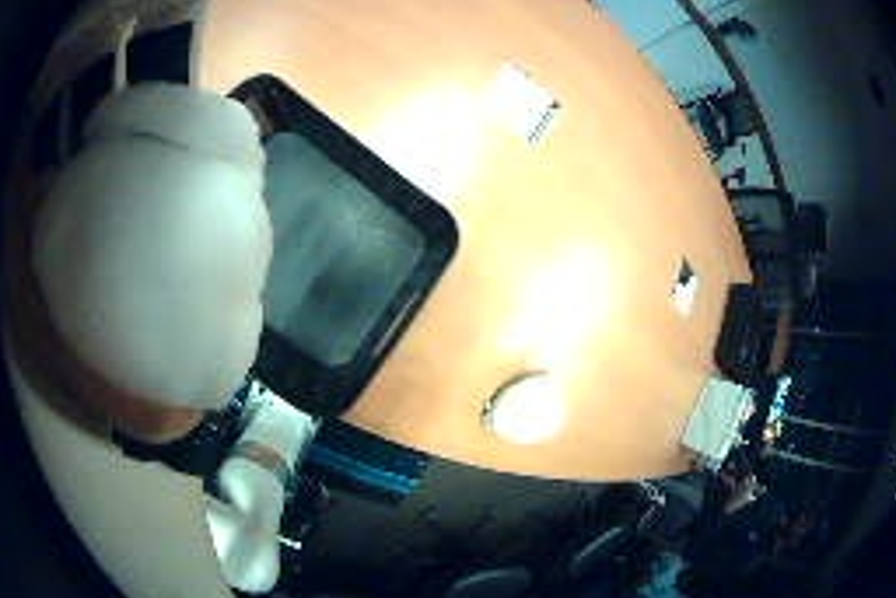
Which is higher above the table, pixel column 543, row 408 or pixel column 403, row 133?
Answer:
pixel column 543, row 408
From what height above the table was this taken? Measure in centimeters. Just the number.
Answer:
43.2
